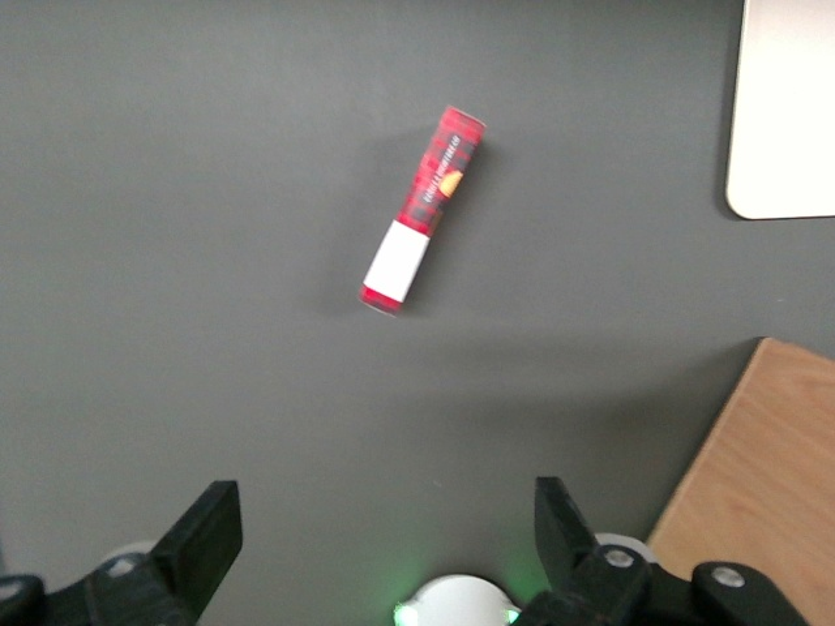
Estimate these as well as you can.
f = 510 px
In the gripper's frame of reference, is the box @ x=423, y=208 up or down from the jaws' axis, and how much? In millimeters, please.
105 mm up
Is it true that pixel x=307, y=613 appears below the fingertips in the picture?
Yes
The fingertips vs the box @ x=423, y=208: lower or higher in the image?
Lower
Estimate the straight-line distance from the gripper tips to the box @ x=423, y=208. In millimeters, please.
About 380 mm
